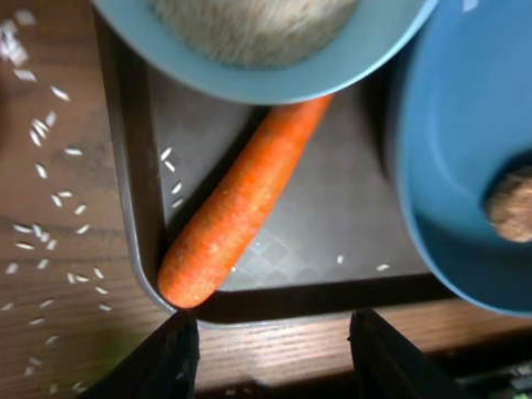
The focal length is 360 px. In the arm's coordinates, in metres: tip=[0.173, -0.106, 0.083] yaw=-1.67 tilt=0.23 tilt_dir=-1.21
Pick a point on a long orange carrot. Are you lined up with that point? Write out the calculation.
Long orange carrot: at (204, 253)
Spot straight below the gripper: (241, 220)
Gap right in the image ≈ -0.017 m
Gap up in the image ≈ -0.015 m
Image right, in the arm's axes = (cos(yaw), sin(yaw)) = (cos(-1.67), sin(-1.67)) = (-0.099, -0.995)
Image up, in the arm's axes = (-sin(yaw), cos(yaw)) = (0.995, -0.099)
Move = gap right × image right + gap up × image up = -0.017 × (-0.099, -0.995) + (-0.015) × (0.995, -0.099) = (-0.013, 0.018) m
New position = tip + move = (0.173, -0.106) + (-0.013, 0.018) = (0.160, -0.088) m
Length of the move = √((-0.013)² + 0.018²) = 0.022 m
Lined up (within 0.02 m)? 0.022 ≥ 0.02, so no
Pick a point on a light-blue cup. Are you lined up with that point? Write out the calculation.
Light-blue cup: at (385, 23)
Spot straight below the gripper: (241, 220)
Gap right in the image ≈ 0.052 m
Gap up in the image ≈ 0.080 m
Image right, in the arm's axes = (cos(yaw), sin(yaw)) = (cos(-1.67), sin(-1.67)) = (-0.099, -0.995)
Image up, in the arm's axes = (-sin(yaw), cos(yaw)) = (0.995, -0.099)
Move = gap right × image right + gap up × image up = 0.052 × (-0.099, -0.995) + 0.080 × (0.995, -0.099) = (0.074, -0.060) m
New position = tip + move = (0.173, -0.106) + (0.074, -0.060) = (0.247, -0.166) m
Length of the move = √(0.074² + (-0.060)²) = 0.095 m
Lined up (within 0.02 m)? 0.095 ≥ 0.02, so no
